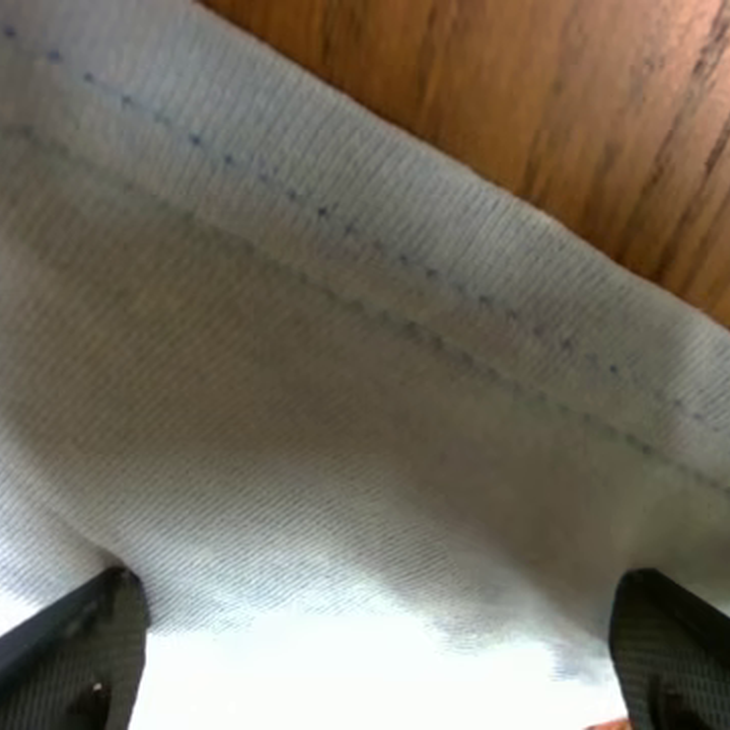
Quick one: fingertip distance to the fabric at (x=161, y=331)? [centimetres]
5.3 cm
